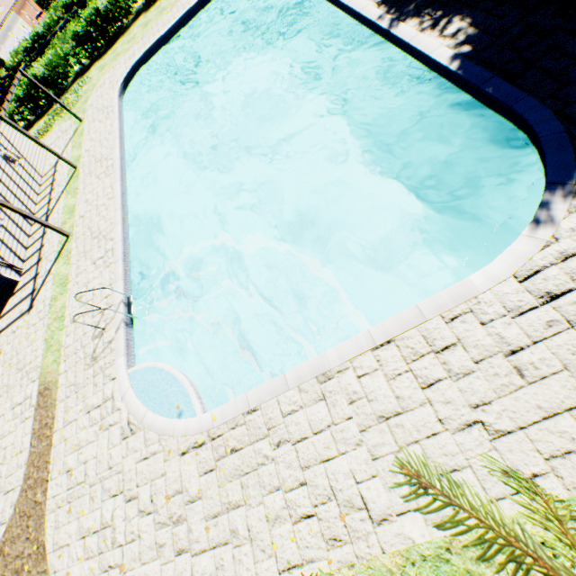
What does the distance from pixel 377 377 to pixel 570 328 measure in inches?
97.5

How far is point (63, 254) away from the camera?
11219 millimetres

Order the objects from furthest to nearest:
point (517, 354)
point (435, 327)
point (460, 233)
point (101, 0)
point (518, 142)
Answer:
point (101, 0) > point (460, 233) > point (518, 142) > point (435, 327) > point (517, 354)

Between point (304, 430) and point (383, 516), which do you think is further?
point (304, 430)

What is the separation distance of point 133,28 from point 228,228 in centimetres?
1894

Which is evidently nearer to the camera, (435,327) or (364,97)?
(435,327)

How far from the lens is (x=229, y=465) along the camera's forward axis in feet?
16.4

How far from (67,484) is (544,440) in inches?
358

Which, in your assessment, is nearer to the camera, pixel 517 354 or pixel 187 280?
pixel 517 354

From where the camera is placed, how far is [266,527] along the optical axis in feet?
14.3

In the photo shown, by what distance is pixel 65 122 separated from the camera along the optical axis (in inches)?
717

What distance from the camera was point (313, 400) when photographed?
187 inches

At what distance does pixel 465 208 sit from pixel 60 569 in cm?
1165

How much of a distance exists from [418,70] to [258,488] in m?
9.67

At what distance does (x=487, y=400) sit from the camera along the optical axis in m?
3.74

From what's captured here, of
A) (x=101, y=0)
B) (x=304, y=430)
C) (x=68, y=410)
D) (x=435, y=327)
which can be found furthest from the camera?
(x=101, y=0)

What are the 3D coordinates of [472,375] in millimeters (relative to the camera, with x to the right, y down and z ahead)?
(2506, 1189, 3902)

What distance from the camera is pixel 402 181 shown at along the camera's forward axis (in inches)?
315

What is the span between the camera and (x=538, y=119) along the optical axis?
4.73 m

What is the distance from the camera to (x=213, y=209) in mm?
11867

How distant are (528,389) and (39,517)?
10064 millimetres

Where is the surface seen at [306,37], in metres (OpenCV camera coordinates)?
(0.90, -12.25, 14.07)

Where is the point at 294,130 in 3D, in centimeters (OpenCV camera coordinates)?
(27, -629, 1147)
